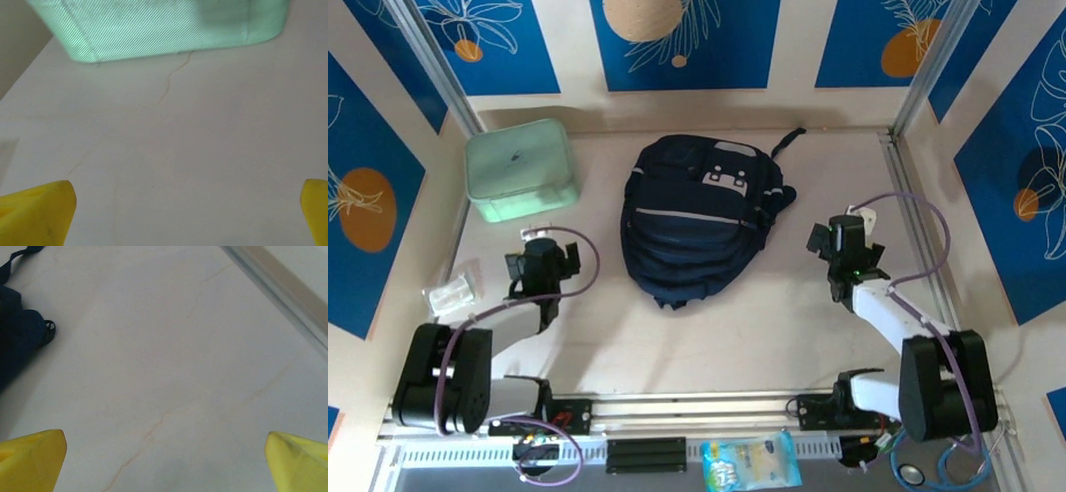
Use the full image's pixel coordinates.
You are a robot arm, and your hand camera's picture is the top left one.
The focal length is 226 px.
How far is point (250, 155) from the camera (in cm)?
16.7
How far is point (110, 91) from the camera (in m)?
0.224
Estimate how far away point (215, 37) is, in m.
0.219
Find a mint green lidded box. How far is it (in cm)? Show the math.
Pixel: (160, 14)
Edge pixels: (40, 17), (286, 17)
Apparent size = 286 − 40 = 246 px
True size ≈ 23.1 cm
Depth = focal length × true size ÷ apparent size = 226 × 23.1 ÷ 246 = 21.2 cm
